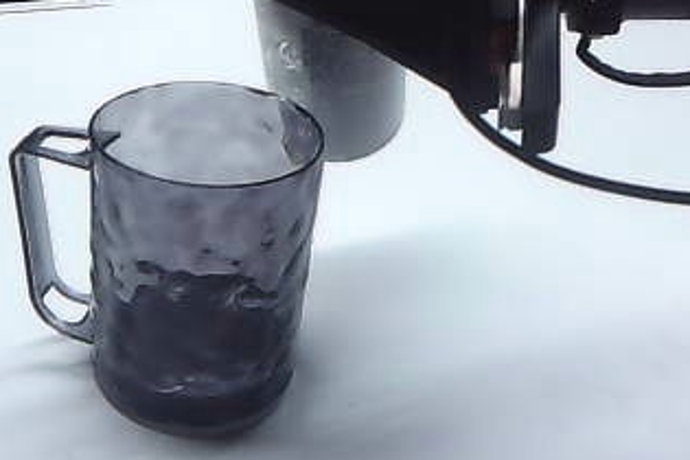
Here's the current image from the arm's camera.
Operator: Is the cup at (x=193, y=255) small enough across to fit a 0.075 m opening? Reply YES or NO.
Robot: NO.
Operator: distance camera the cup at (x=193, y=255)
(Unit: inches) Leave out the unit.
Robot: 11.8
